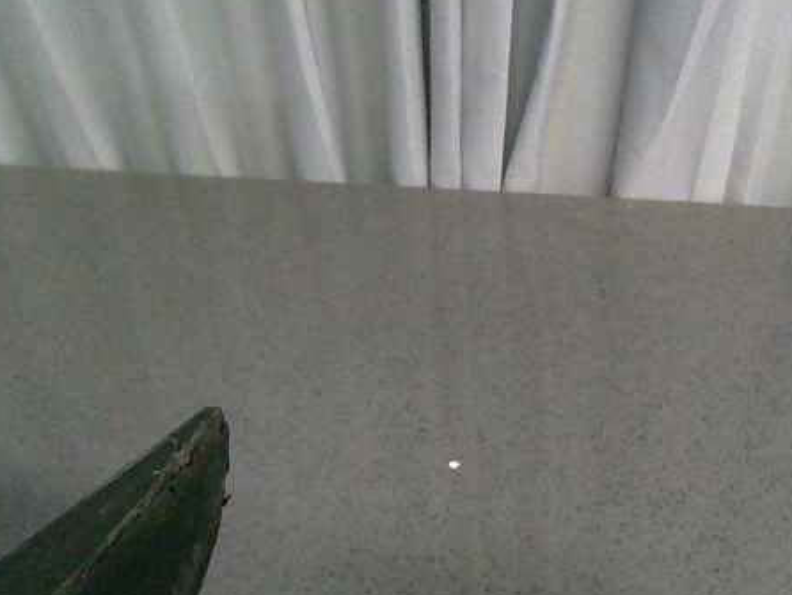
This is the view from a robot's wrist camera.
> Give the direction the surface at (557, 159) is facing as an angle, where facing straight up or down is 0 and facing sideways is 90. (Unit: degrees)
approximately 87°
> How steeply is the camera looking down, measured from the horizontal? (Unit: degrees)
approximately 34°
